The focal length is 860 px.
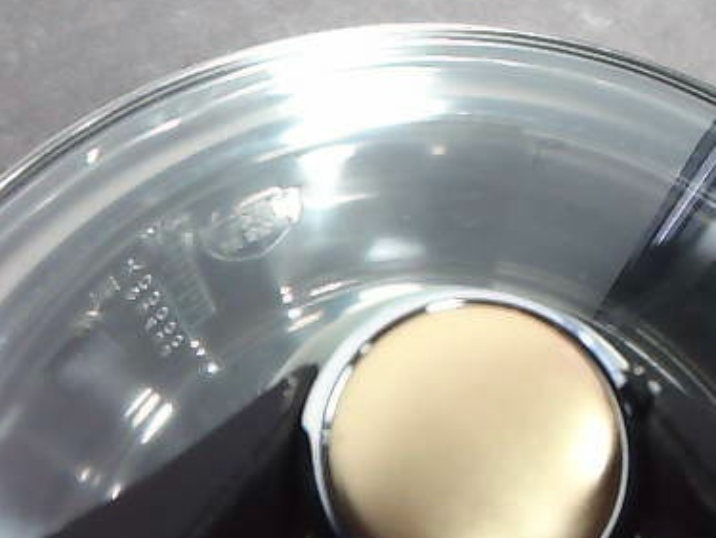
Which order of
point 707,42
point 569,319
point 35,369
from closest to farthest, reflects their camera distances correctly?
1. point 569,319
2. point 35,369
3. point 707,42

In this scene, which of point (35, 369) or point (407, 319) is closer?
point (407, 319)

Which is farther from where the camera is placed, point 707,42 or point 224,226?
point 707,42

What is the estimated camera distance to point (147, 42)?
40.5 centimetres

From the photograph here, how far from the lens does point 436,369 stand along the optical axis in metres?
0.108

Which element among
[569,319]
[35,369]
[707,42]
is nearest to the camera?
[569,319]

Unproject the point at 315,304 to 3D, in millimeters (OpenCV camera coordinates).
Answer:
(-10, 9, 225)

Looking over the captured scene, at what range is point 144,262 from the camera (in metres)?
0.210

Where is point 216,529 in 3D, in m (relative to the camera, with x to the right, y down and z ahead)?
(-0.014, 0.026, 0.090)

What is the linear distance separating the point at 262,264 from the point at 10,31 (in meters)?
0.257

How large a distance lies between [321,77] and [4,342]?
92 millimetres

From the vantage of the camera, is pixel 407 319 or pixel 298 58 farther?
pixel 298 58

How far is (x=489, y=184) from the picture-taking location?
218 millimetres

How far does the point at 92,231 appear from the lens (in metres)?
0.205

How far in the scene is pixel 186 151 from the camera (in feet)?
0.692

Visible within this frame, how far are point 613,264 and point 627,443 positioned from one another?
0.380 ft

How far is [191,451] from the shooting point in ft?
0.345

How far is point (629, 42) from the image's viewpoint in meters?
0.396

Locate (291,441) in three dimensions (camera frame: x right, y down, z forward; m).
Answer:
(-0.008, 0.021, 0.110)

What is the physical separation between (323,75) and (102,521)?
145 millimetres

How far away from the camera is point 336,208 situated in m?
0.220

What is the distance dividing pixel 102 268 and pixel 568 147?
11.4cm

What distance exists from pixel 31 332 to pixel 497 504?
0.434 ft
